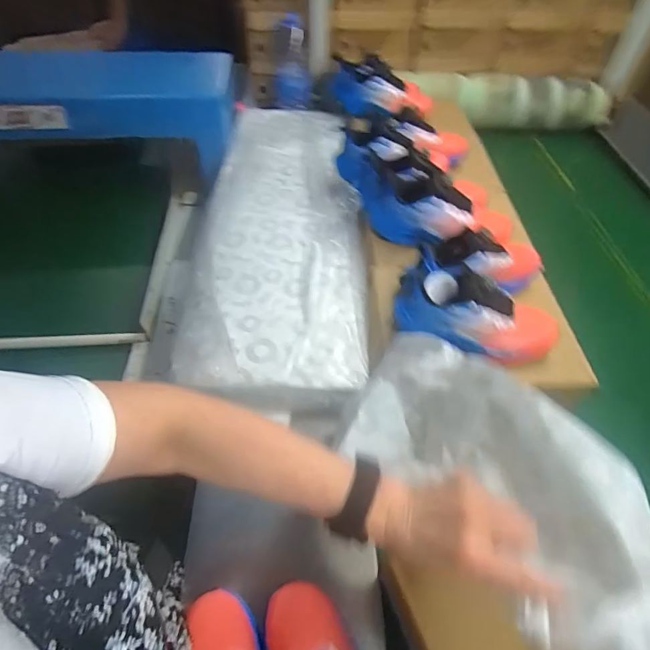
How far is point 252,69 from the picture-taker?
124.0 cm

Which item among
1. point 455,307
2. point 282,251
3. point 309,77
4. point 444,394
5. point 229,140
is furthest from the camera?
point 309,77

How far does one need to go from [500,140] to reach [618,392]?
0.775 m

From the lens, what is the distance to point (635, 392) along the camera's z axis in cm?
100.8

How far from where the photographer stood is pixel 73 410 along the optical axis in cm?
27.0

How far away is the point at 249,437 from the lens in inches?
13.36

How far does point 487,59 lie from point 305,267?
0.950 m

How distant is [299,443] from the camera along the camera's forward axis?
0.351m

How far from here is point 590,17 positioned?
1.217m

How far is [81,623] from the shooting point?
229mm

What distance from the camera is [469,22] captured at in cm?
119.6

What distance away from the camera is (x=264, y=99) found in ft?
4.336

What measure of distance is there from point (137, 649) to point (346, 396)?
41.6cm

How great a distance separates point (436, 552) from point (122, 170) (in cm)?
115.4

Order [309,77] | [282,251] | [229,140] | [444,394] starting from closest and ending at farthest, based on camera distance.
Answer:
[444,394], [282,251], [229,140], [309,77]

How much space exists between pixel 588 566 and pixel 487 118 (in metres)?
1.276

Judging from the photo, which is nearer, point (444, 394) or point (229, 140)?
point (444, 394)

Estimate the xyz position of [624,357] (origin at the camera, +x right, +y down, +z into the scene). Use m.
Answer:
(0.705, 0.076, 1.021)

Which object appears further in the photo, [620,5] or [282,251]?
[620,5]

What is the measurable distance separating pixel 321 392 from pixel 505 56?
1.226 m

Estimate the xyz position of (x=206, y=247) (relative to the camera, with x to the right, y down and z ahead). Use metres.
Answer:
(-0.221, -0.145, 0.811)

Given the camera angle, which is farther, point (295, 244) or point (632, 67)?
point (632, 67)

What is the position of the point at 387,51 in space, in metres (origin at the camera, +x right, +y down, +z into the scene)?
(0.184, -0.806, 1.275)
